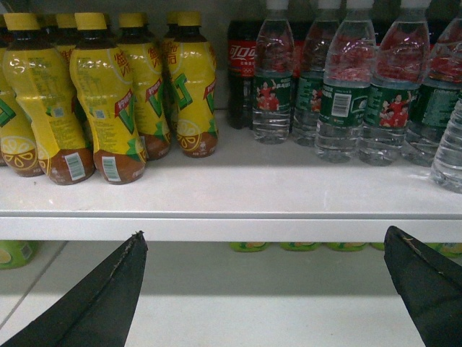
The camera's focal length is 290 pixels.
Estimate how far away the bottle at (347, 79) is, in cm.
37.8
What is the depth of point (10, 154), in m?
0.394
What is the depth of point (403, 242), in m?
0.090
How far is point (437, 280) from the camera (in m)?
0.077
